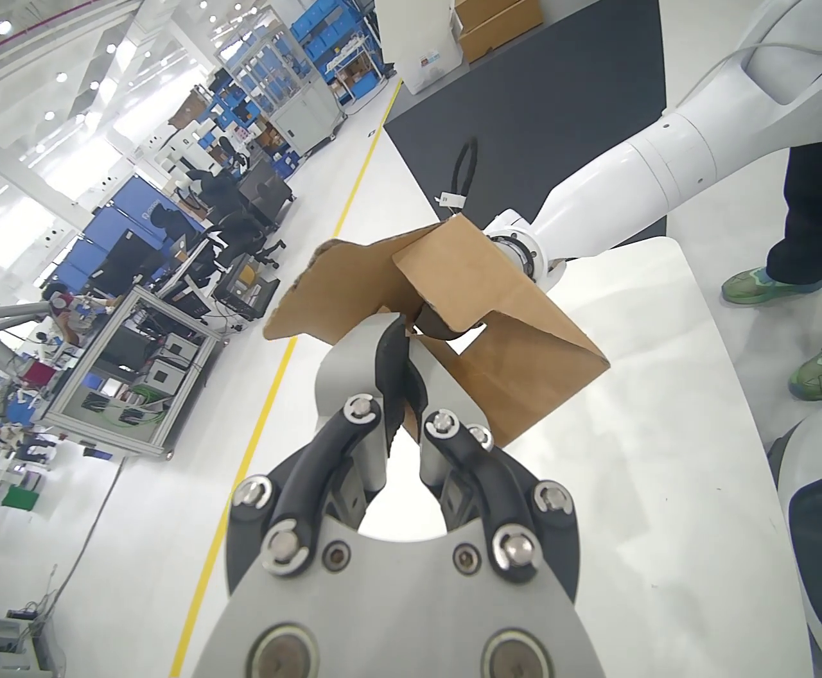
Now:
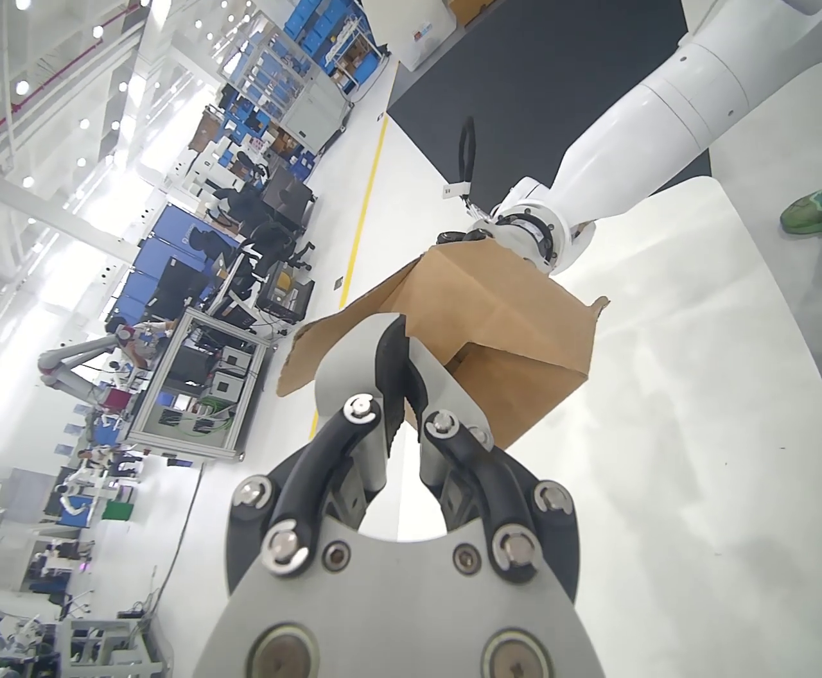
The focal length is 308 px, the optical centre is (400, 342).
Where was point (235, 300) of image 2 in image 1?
[190, 286]
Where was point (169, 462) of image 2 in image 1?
[86, 452]
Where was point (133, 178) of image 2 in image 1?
[102, 142]
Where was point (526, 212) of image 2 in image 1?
[513, 236]
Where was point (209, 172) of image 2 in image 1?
[186, 150]
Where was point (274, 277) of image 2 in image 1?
[237, 269]
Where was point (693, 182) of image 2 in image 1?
[655, 240]
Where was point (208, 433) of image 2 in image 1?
[135, 424]
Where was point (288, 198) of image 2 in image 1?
[265, 192]
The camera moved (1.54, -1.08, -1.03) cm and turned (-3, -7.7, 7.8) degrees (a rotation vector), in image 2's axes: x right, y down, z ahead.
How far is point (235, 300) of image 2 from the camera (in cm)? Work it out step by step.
Match in image 1: (190, 286)
Lens distortion: small
Without the rotation = (190, 286) rotated by (3, 7.7, -7.8) degrees = (238, 299)
Shift in x = 238 - 235 = 3 px, too small to triangulate
Estimated depth ≈ 297.9 cm
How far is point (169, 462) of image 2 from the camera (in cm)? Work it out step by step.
Match in image 1: (86, 452)
Lens distortion: too large to triangulate
Estimated depth ≈ 371.4 cm
